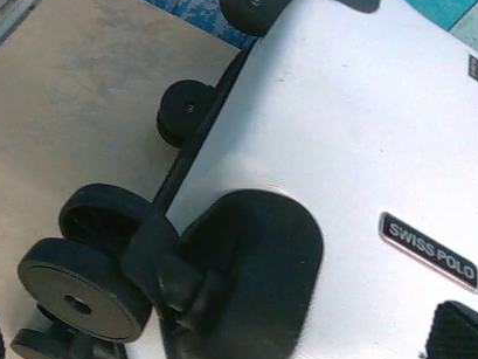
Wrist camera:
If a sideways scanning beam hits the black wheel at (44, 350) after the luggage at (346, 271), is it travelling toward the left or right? left
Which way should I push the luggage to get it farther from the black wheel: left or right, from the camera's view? right
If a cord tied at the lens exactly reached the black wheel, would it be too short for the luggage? no
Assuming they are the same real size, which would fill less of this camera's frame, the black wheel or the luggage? the black wheel
